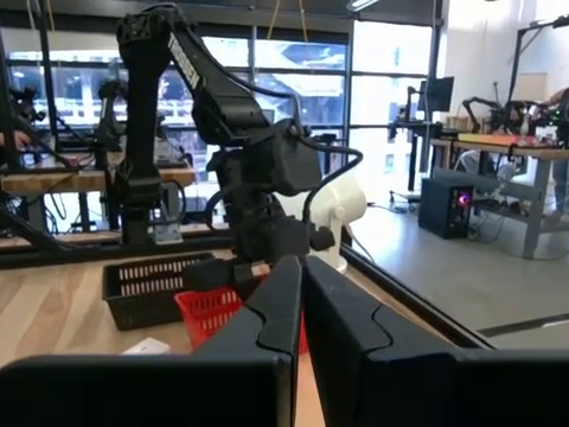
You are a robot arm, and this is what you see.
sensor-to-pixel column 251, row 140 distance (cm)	40
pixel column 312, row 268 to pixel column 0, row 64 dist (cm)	189
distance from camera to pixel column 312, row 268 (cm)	10
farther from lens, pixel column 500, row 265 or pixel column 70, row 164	pixel column 500, row 265
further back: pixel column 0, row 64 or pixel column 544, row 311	pixel column 544, row 311
